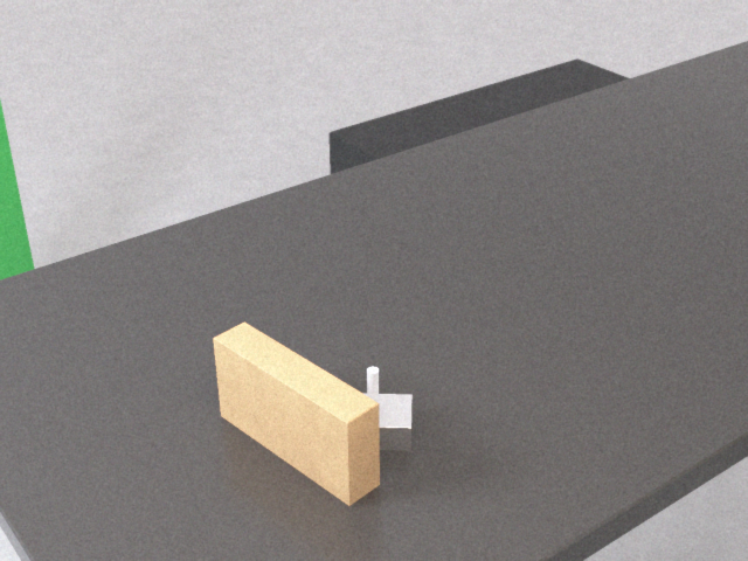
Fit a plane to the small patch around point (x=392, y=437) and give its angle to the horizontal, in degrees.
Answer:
90
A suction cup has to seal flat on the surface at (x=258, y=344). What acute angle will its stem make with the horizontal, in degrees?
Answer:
90
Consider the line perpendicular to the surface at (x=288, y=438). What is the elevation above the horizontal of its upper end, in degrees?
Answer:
0
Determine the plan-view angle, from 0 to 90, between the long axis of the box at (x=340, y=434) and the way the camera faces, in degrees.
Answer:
45
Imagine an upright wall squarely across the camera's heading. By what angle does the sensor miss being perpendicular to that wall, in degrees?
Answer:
58
